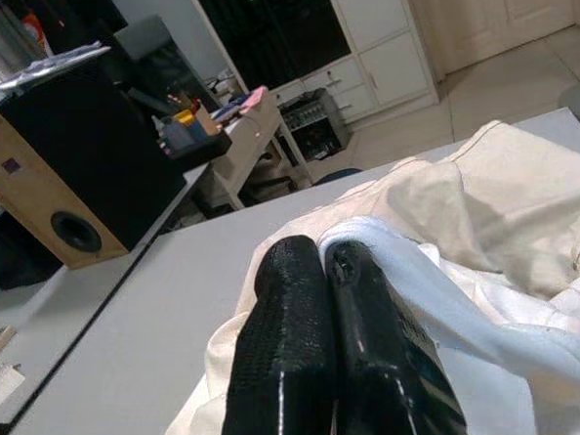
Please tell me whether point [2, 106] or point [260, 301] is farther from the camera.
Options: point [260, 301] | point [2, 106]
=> point [2, 106]
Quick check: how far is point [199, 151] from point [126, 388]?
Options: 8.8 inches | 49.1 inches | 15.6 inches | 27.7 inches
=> 27.7 inches
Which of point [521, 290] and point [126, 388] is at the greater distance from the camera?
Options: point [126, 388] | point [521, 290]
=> point [126, 388]
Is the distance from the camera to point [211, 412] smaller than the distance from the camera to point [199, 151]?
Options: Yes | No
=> Yes
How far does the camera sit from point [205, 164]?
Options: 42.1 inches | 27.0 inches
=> 42.1 inches
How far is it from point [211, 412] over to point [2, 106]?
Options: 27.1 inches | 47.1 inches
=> 27.1 inches
